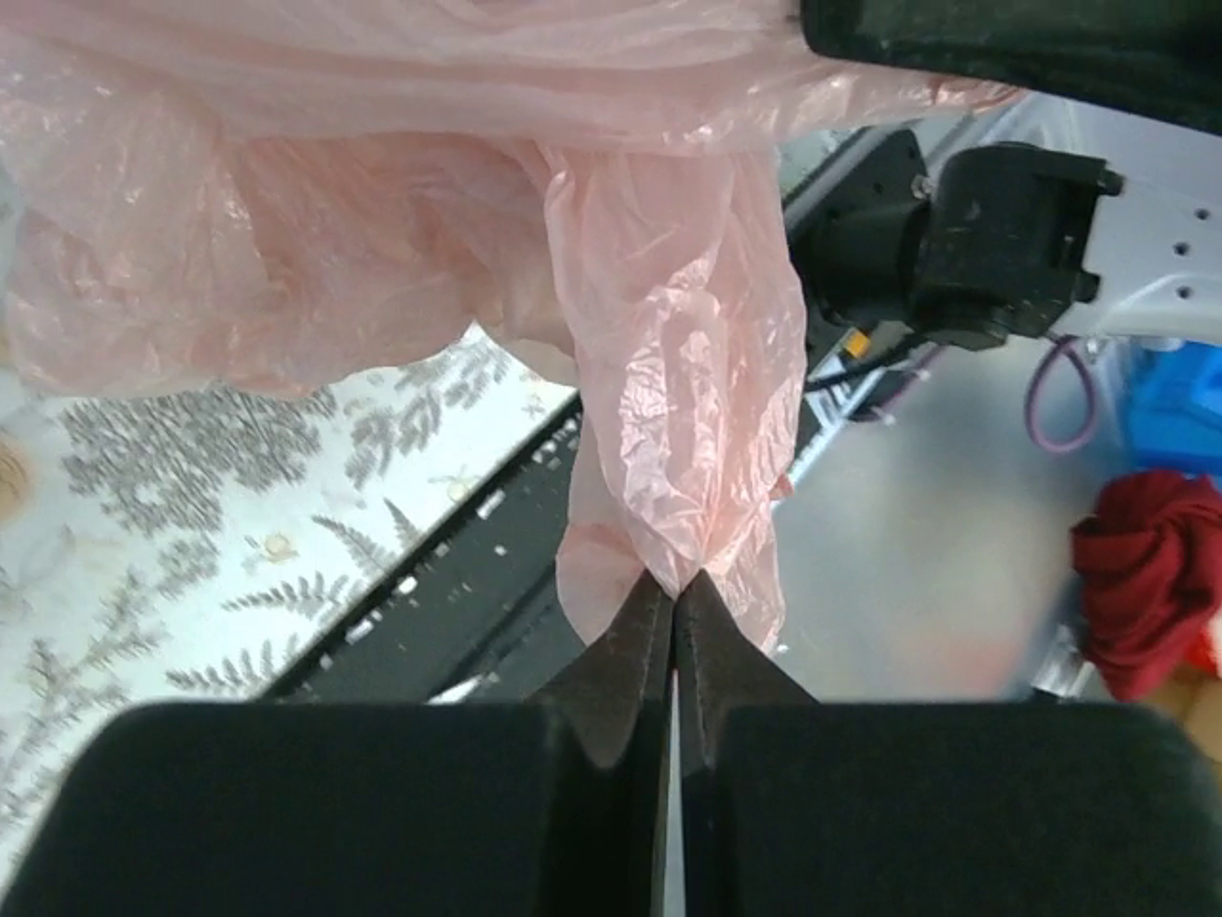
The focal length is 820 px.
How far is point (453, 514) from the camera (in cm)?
34.7
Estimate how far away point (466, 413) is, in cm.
34.5
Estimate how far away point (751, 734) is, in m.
0.035
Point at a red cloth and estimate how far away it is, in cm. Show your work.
Pixel: (1156, 549)
Endpoints: (1083, 651), (1211, 482)
Size in pixels = sqrt((1211 - 1083)^2 + (651 - 482)^2) = 212 px
Actual size: about 19.0 cm
Depth = focal length * actual size / size in pixels = 820 * 19.0 / 212 = 73.5 cm
